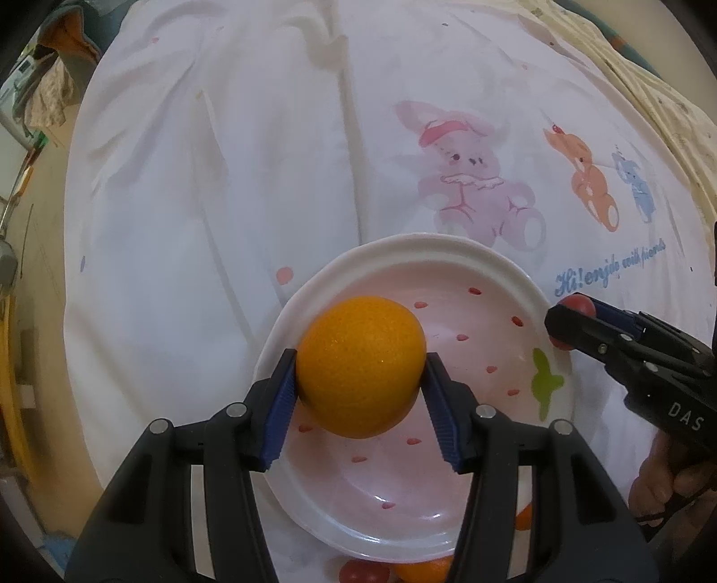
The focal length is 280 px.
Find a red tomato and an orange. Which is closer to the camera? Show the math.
Red tomato: pixel (578, 302), depth ≈ 12.3 cm
Orange: pixel (362, 355), depth ≈ 9.2 cm
Depths: 9.2 < 12.3
Closer: orange
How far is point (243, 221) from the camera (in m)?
0.153
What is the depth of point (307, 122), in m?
0.175
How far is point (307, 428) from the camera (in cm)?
13.4
